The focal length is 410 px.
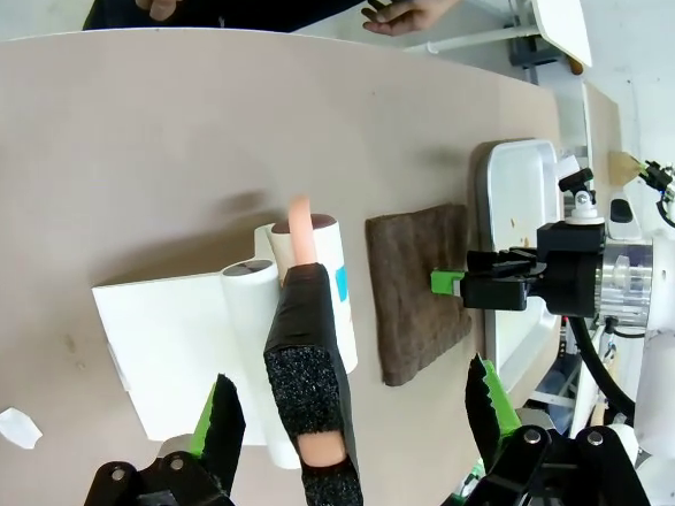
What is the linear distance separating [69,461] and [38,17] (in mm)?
1016

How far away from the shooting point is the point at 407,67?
15.46 inches

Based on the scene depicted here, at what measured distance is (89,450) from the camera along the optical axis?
200mm

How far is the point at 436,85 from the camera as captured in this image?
1.419 ft

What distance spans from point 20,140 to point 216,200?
0.13m

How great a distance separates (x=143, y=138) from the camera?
0.22 m

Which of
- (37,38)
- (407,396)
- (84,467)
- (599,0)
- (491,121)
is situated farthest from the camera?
(599,0)

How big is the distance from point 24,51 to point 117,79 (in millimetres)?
61

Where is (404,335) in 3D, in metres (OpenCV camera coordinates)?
(0.065, 0.079, 0.393)

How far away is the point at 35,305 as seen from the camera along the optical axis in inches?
7.08

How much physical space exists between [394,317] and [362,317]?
0.114 feet

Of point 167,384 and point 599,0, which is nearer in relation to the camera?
point 167,384

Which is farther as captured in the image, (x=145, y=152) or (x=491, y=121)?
(x=491, y=121)

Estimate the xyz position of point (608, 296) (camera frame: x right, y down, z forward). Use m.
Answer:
(0.227, 0.033, 0.295)

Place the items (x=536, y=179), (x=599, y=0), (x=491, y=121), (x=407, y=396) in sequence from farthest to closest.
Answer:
1. (x=599, y=0)
2. (x=536, y=179)
3. (x=491, y=121)
4. (x=407, y=396)

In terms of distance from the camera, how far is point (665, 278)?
259mm

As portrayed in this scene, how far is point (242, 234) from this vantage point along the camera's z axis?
27.3 centimetres

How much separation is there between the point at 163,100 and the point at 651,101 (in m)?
3.40

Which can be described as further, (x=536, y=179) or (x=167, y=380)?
(x=536, y=179)

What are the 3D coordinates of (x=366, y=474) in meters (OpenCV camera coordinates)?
(0.030, 0.231, 0.392)

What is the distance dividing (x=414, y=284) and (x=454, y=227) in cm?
9.9

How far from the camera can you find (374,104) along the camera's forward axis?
0.36 meters

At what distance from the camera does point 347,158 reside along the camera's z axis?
0.34 meters
